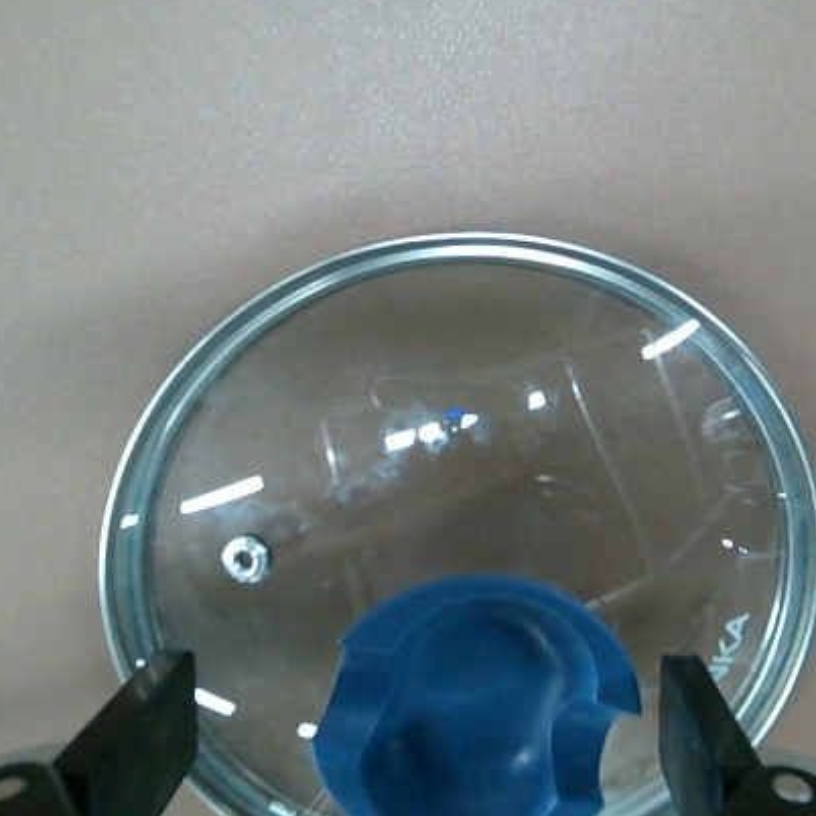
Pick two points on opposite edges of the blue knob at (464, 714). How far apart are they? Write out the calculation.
Physical span: about 5.2 cm
Edges: (338, 673), (602, 759)
Span in the image = sqrt((602 - 338)^2 + (759 - 673)^2) = 278 px
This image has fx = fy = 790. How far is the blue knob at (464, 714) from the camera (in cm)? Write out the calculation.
Distance from the camera = focal length * physical span / span in the image = 790 * 5.2 / 278 = 14.8 cm
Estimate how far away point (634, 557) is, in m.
0.196
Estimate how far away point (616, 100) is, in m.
0.170
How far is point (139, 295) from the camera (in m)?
0.174
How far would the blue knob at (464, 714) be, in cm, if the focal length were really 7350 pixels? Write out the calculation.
Distance from the camera = focal length * physical span / span in the image = 7350 * 5.2 / 278 = 137.5 cm
